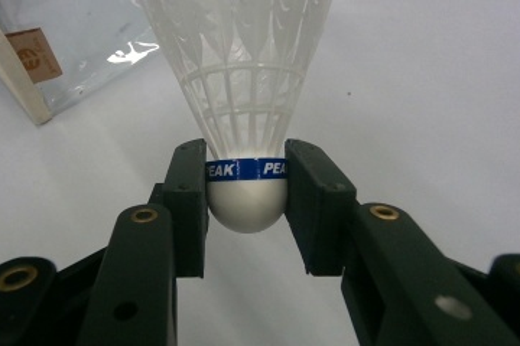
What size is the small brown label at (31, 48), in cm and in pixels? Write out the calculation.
Physical span: about 2.9 cm
Edges: (23, 31), (47, 78)
Span in pixels = sqrt((47 - 23)^2 + (78 - 31)^2) = 53 px
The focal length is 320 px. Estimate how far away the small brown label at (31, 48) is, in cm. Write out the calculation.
Distance from the camera = focal length * physical span / span in pixels = 320 * 2.9 / 53 = 17.5 cm
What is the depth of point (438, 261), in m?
0.06
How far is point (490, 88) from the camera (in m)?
0.20
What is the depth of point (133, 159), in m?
0.19
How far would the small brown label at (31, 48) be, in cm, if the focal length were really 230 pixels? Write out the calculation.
Distance from the camera = focal length * physical span / span in pixels = 230 * 2.9 / 53 = 12.6 cm
